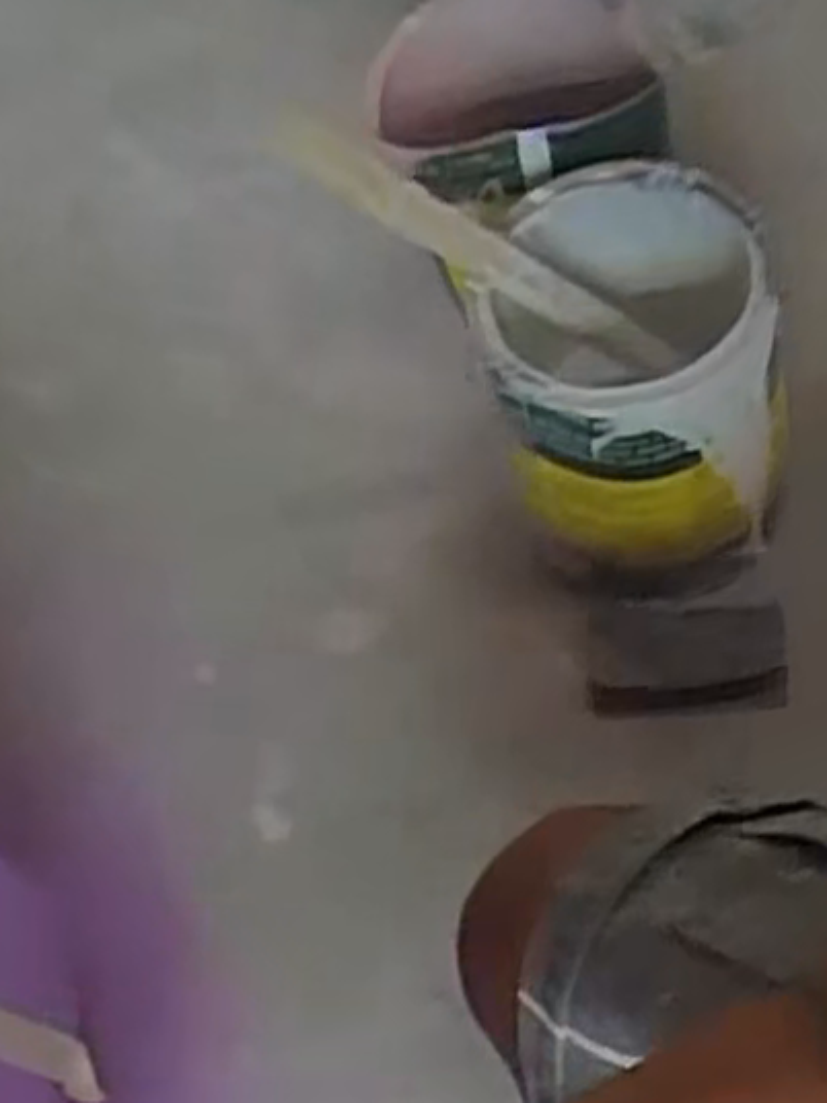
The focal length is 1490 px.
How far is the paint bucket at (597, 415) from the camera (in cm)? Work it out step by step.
Endpoints: (633, 157), (633, 568)
True size ≈ 23.4 cm
Size in pixels = 568 - 157 = 411 px
Distance = focal length * true size / size in pixels = 1490 * 23.4 / 411 = 84.8 cm
